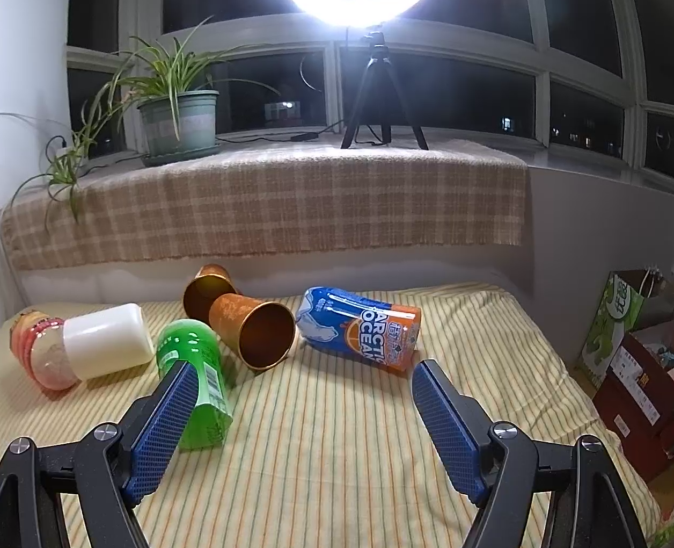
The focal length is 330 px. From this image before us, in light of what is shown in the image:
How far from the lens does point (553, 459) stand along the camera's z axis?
0.064 meters

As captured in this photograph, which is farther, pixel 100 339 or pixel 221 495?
pixel 100 339

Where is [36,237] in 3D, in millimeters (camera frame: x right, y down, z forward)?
(-516, -66, 393)

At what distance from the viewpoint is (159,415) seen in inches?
3.08

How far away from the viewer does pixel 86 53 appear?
56.0cm

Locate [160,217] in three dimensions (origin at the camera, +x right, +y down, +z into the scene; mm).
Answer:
(-244, -80, 410)

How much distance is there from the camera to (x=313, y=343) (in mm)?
347

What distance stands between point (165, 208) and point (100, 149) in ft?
2.534

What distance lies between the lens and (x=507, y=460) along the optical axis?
0.210ft

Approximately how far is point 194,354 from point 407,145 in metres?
0.432

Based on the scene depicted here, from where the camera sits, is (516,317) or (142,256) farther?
(142,256)

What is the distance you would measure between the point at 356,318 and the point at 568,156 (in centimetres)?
139.7

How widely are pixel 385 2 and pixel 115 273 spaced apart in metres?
0.598

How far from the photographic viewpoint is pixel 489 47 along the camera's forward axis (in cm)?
94.3

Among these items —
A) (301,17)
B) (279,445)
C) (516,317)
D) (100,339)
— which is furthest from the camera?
(301,17)

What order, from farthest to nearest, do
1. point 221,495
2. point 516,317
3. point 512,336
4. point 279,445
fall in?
point 516,317
point 512,336
point 279,445
point 221,495

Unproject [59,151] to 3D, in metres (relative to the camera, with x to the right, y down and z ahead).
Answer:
(-0.614, -0.281, 0.508)

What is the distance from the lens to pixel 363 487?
0.207m

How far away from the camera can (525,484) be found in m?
0.055

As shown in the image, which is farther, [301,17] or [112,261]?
[301,17]

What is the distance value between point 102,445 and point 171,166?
43.4cm

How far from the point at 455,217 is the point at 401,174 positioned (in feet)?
0.332

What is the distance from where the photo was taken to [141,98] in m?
0.413
